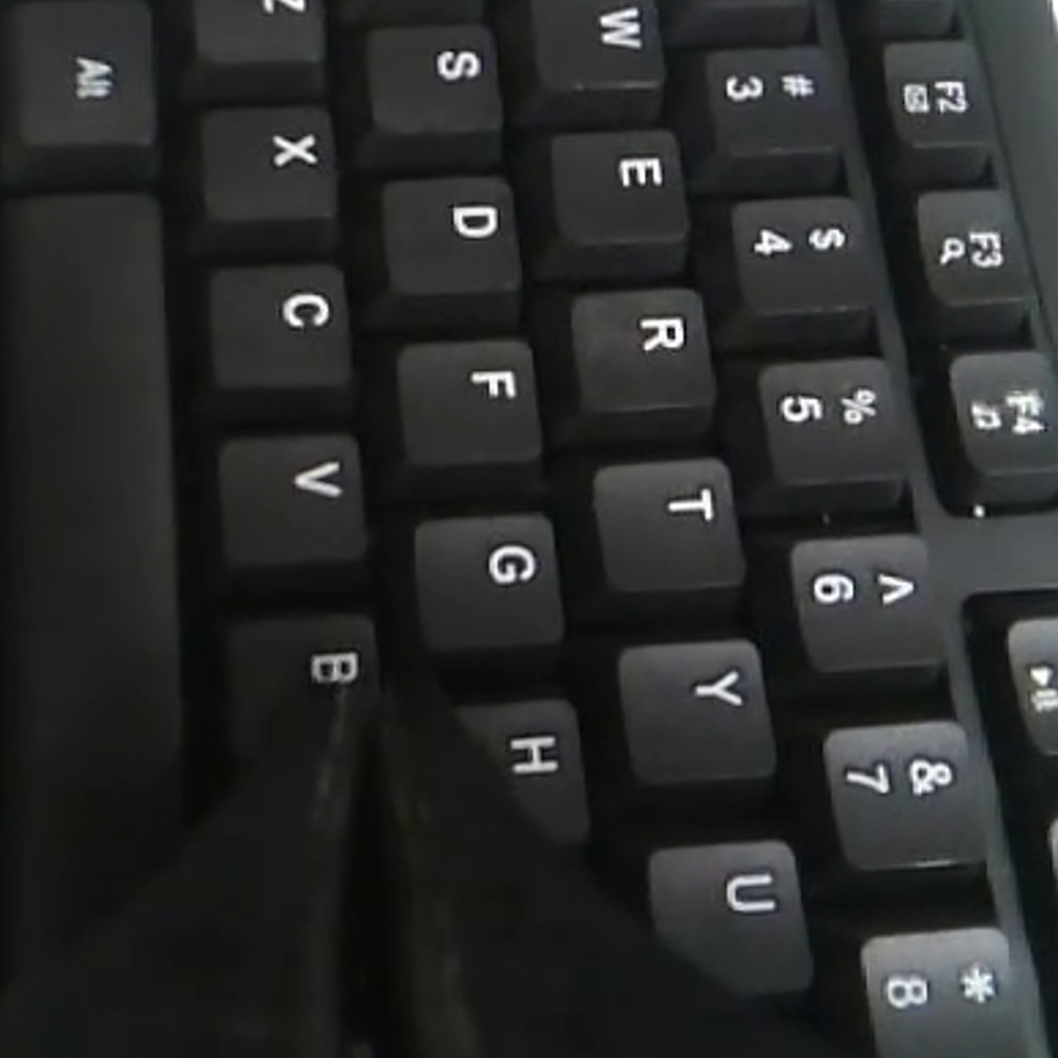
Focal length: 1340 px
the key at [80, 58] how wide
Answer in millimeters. 16 millimeters.
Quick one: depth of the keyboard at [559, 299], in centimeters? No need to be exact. 15 centimeters.
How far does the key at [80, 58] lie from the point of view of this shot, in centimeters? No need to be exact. 15 centimeters.
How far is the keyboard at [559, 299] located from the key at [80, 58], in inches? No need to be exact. 2 inches.
